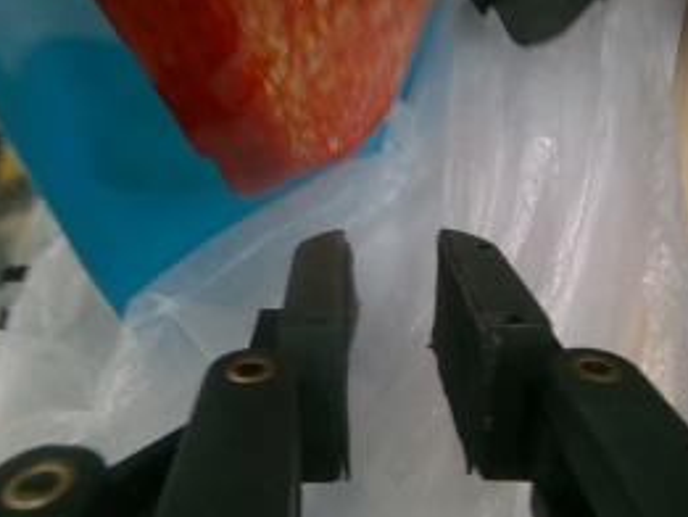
Point (647, 267) lies at roughly 157 mm from the camera.
Of point (475, 172) and point (246, 386), the shallower in depth is point (246, 386).
Looking at point (272, 238) and point (676, 259), what sits nearer the lens is point (272, 238).
Measured from the camera, point (409, 497) sits behind point (151, 410) by 22 mm.
